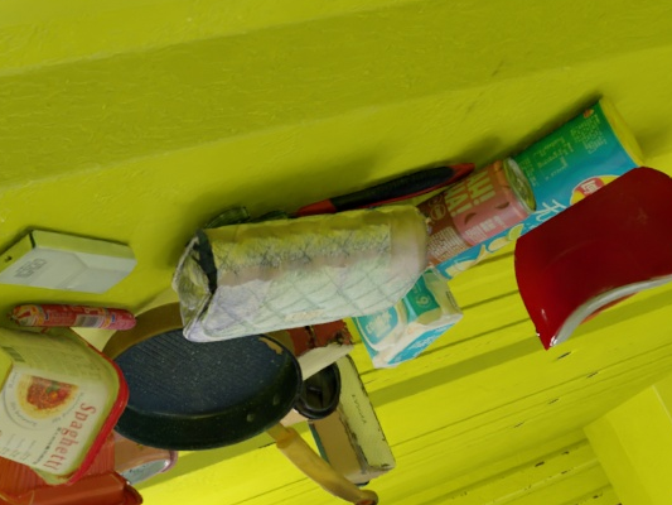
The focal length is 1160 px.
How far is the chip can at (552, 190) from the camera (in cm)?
107.8
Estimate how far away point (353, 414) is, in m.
1.427
